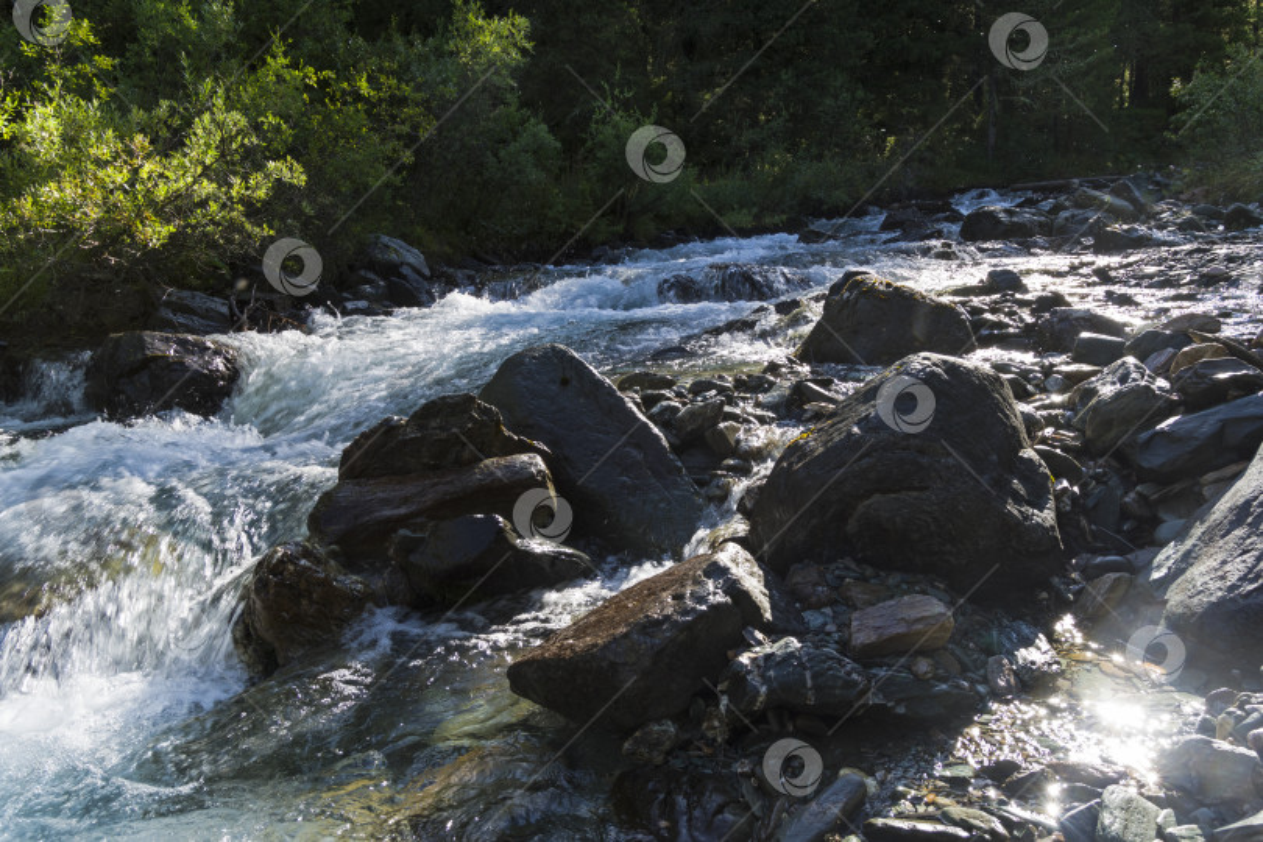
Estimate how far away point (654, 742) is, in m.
3.178
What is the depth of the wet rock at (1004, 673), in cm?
323.4
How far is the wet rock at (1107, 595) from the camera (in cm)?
368.6
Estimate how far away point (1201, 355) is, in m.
5.215
